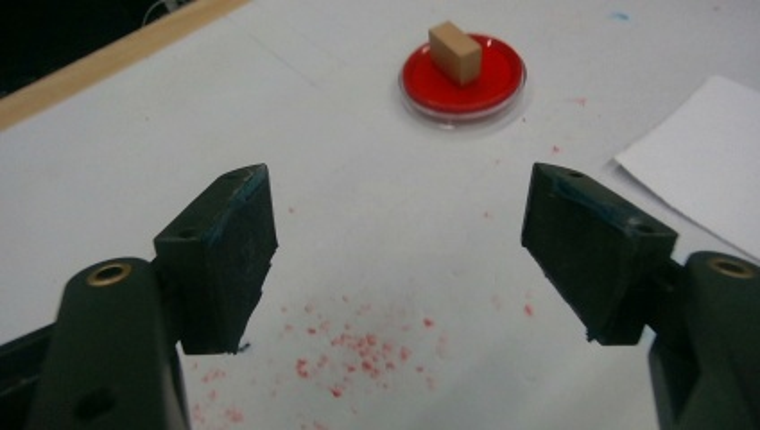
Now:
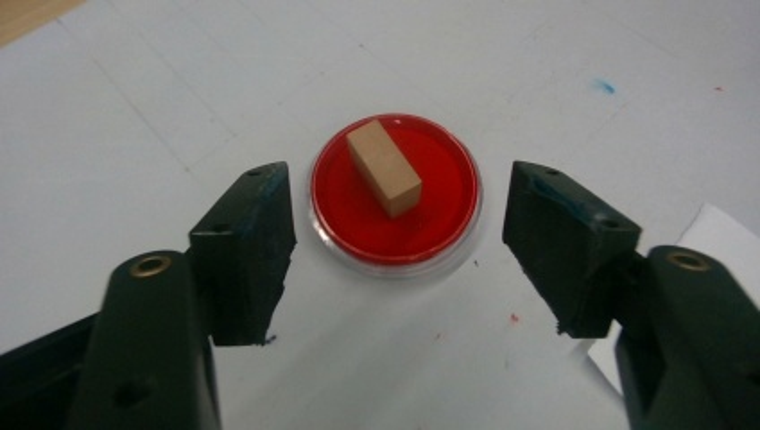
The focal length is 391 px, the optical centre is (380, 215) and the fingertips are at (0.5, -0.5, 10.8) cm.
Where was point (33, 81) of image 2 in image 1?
[210, 48]
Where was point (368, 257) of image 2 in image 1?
[441, 108]
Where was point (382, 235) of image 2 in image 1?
[452, 95]
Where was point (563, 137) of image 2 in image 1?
[588, 46]
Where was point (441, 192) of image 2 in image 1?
[496, 72]
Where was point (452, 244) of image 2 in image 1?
[505, 99]
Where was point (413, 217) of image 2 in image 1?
[475, 86]
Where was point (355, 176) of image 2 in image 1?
[433, 68]
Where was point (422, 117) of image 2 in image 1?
[480, 33]
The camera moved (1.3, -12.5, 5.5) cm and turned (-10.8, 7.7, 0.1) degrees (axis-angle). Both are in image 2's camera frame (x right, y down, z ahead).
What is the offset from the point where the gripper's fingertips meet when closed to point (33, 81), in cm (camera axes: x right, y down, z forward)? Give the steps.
In image 1: (210, 48)
Lens distortion: small
Corrected for the turn = (210, 48) rotated by (10.8, -7.7, -0.1) degrees = (118, -66)
Shift in y = -66 - 81 = -147 px
Pixels from centre = -66 - 215 = -281 px
Depth = (focal length * move down - pixels from centre * move ahead) / shift = (391 * (-12.5) - (-281) * 5.5) / (-147) = (-4887.5 - (-1545.5)) / (-147) = -3342 / (-147) = 22.7 cm
Right of the camera: about -20.4 cm
Down from the camera: about -7.9 cm
From the fingertips = (right, down, depth) - fingertips = (-20.4, -7.9, 22.7) - (0.5, -0.5, 10.8) = (-20.9, -7.4, 11.9) cm
Between the fingers? no
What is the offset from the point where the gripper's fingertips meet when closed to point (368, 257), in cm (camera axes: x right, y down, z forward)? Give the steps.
In image 1: (441, 108)
Lens distortion: small
Corrected for the turn = (441, 108) rotated by (10.8, -7.7, -0.1) degrees = (390, 25)
Shift in y = 25 - 257 = -232 px
Pixels from centre = 25 - 215 = -190 px
Depth = (focal length * move down - pixels from centre * move ahead) / shift = (391 * (-12.5) - (-190) * 5.5) / (-232) = (-4887.5 - (-1045)) / (-232) = -3842.5 / (-232) = 16.6 cm
Right of the camera = (x - centre x) * depth / focal length = (368 - 380) * 16.6 / 391 = -0.5 cm
Down from the camera = (y - centre y) * depth / focal length = (257 - 215) * 16.6 / 391 = 1.8 cm
From the fingertips = (right, down, depth) - fingertips = (-0.5, 1.8, 16.6) - (0.5, -0.5, 10.8) = (-1.0, 2.3, 5.8) cm
Between the fingers? no
